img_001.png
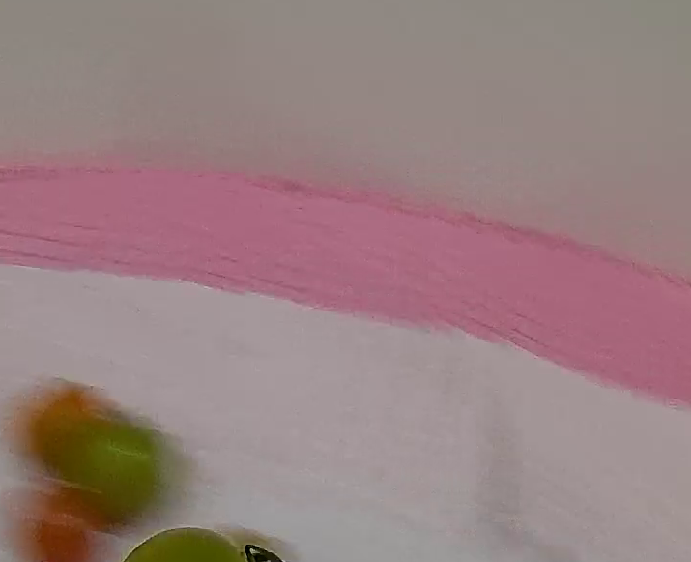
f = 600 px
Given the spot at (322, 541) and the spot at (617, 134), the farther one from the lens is the spot at (617, 134).
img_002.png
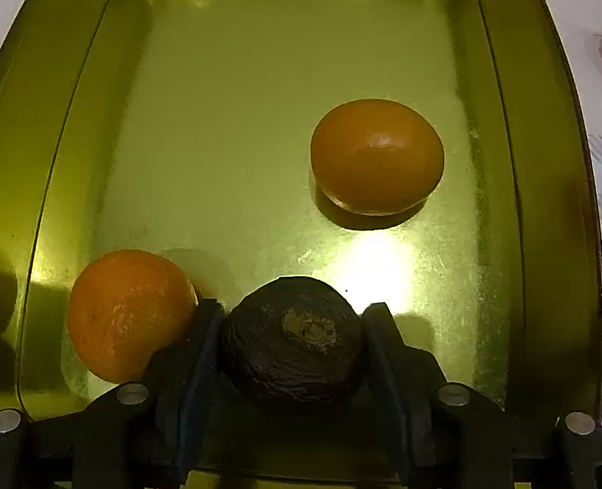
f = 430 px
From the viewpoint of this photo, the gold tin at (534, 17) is 10.9 cm away.
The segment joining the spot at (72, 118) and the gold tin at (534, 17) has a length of 17.5 cm.
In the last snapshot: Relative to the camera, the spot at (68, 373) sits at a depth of 13.0 cm.
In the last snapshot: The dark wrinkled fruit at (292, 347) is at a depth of 10.4 cm.
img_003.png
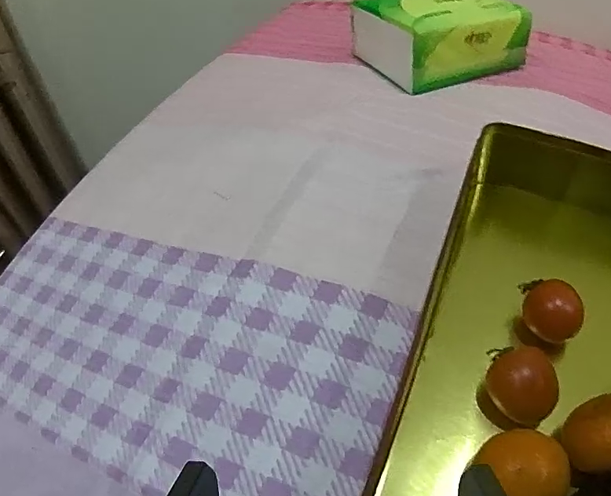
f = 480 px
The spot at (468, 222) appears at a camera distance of 27.2 cm.
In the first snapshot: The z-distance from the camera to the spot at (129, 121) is 44.4 cm.
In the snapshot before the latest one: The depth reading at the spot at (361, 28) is 15.7 cm.
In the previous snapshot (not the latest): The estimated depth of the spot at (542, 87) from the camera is 11.2 cm.
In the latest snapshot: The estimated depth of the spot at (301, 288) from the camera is 25.6 cm.
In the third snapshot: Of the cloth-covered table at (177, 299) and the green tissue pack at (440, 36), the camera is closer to the cloth-covered table.
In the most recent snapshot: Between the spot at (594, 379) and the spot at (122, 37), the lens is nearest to the spot at (594, 379).
